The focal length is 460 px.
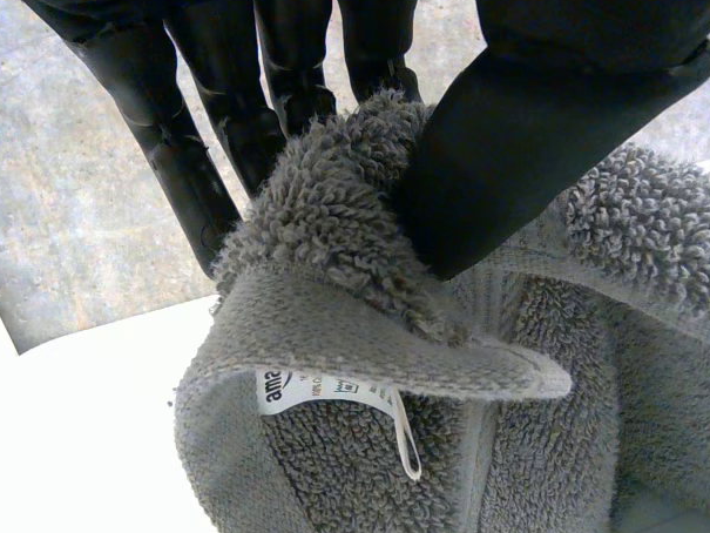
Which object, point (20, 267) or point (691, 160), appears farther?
point (691, 160)

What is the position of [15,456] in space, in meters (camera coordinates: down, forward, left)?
(0.172, 0.418, 0.308)

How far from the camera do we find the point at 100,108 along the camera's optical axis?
1.911ft

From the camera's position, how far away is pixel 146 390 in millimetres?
460

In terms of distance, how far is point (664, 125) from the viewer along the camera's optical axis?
2.535 feet

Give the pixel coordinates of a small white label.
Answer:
[325, 389]

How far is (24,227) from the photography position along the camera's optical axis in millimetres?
596

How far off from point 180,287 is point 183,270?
25 mm

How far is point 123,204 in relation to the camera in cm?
61.7

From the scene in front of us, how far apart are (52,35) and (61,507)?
1.709ft

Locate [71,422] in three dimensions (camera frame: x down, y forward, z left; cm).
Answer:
(15.1, 44.5, 27.5)

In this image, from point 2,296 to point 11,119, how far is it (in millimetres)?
230

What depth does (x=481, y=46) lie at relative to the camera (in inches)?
26.47

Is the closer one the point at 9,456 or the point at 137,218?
the point at 9,456

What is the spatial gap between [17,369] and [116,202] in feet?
0.783

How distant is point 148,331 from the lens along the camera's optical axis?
1.922 feet

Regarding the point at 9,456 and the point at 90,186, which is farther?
the point at 90,186

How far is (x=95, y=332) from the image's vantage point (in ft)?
2.053
